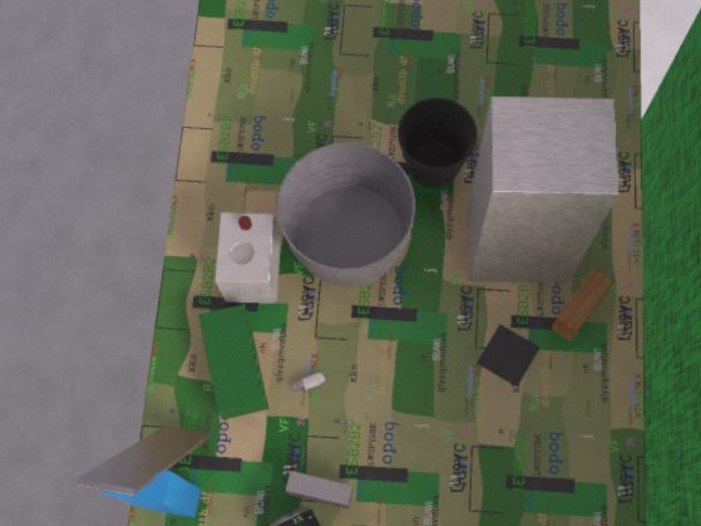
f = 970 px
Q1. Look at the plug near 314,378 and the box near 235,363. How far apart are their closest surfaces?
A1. 3 cm

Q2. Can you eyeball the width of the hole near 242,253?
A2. 3 cm

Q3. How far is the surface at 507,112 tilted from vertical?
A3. 90°

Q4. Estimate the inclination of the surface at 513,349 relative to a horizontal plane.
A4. 0°

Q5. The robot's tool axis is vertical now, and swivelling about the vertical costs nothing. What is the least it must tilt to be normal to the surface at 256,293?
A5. 90°

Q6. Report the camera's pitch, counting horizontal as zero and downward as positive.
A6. 70°

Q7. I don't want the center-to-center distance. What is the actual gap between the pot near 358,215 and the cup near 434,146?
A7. 2 cm

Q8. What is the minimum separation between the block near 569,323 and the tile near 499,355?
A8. 3 cm

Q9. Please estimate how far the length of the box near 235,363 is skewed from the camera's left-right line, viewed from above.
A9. 77°

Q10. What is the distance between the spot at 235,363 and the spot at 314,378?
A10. 9 cm

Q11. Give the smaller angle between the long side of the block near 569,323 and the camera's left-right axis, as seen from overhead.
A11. 53°

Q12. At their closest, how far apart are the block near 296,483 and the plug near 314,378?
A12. 9 cm

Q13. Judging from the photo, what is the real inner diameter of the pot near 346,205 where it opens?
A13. 14 cm

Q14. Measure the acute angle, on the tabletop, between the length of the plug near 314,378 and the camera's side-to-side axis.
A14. 21°

